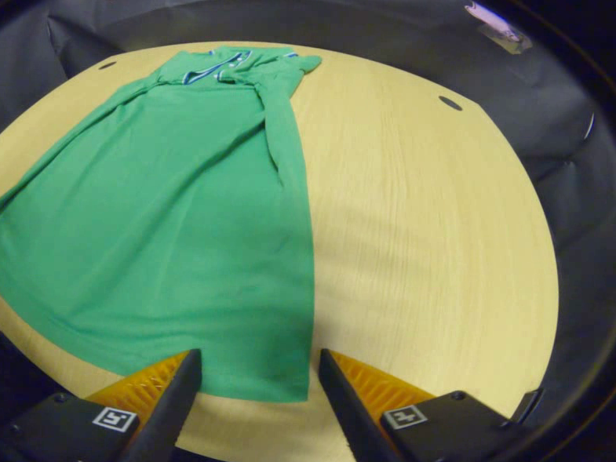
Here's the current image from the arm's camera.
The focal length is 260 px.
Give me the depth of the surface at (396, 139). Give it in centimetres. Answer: 26.9 cm
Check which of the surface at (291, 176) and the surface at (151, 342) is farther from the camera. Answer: the surface at (291, 176)
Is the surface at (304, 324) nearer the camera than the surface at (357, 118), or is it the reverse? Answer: the surface at (304, 324)
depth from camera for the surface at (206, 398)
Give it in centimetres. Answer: 11.5 cm
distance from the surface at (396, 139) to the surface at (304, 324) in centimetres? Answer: 25.0 cm
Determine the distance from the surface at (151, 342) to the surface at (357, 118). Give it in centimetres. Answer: 32.6 cm
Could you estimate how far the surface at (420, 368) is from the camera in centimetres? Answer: 14.6 cm
